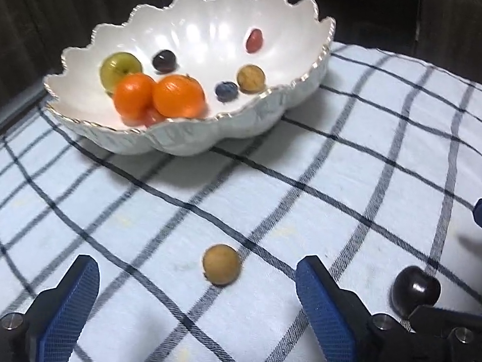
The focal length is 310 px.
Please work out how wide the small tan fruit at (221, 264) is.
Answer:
The small tan fruit at (221, 264) has a width of 23 mm.
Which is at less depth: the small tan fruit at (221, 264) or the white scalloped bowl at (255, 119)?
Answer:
Of the small tan fruit at (221, 264) and the white scalloped bowl at (255, 119), the lower depth value goes to the small tan fruit.
